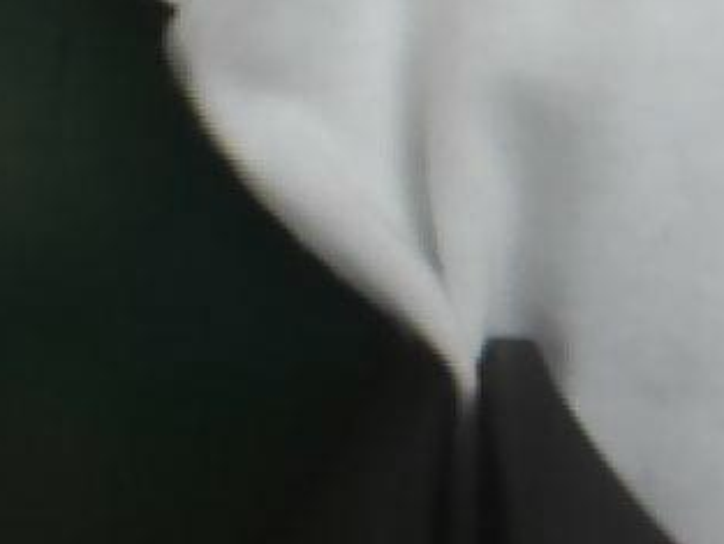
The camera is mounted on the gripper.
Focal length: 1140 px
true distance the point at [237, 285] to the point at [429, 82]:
2.7 centimeters
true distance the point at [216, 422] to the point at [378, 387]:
2.0 centimeters
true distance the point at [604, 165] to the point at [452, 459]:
3.3 centimeters
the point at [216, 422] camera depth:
11.7 centimeters
